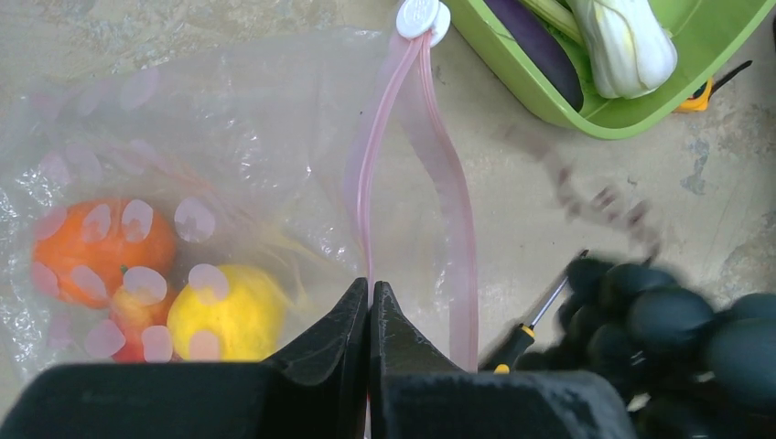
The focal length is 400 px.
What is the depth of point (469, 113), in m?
0.36
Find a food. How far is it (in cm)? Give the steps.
Location: (103, 237)
Edges: (103, 198), (103, 306)
Apparent size = 306 - 198 = 108 px
Real size ~ 7.4 cm
Distance from the camera = focal length * real size / apparent size = 400 * 7.4 / 108 = 27.4 cm
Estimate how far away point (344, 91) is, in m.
0.33
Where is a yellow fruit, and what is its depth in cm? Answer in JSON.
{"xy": [243, 317], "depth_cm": 24.2}
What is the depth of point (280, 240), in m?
0.32
